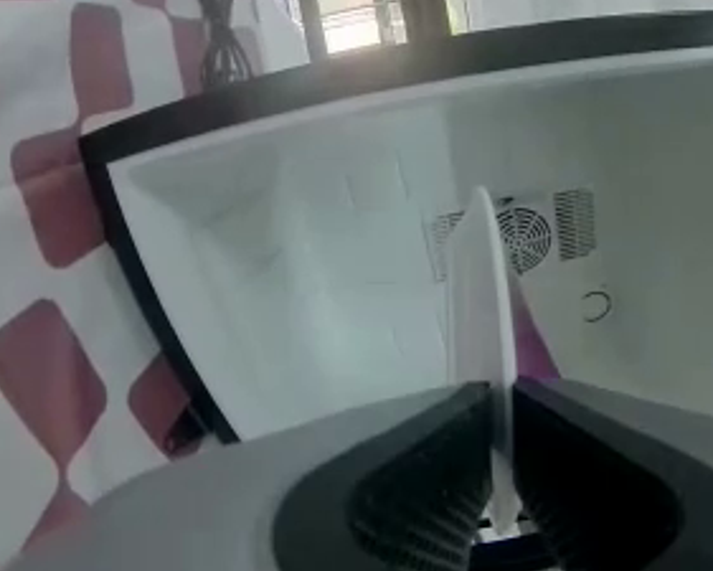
Which is nearer in depth, the spot at pixel (181, 447) or the spot at pixel (381, 300)?
Answer: the spot at pixel (181, 447)
Which is nearer in depth, the spot at pixel (206, 29) or the spot at pixel (655, 310)?
Answer: the spot at pixel (655, 310)
Which is nearer in depth, the spot at pixel (336, 166) or the spot at pixel (201, 381)?
Answer: the spot at pixel (201, 381)
Work out how far the spot at pixel (706, 331) is from the camera's viewpoint.
Answer: ~0.257 m
How far does the spot at pixel (206, 29) sit from the spot at pixel (381, 300)?
Answer: ~0.397 m
How far apart are the spot at pixel (201, 381) and the spot at pixel (181, 447) in real space, point to point?
Answer: ~0.072 m
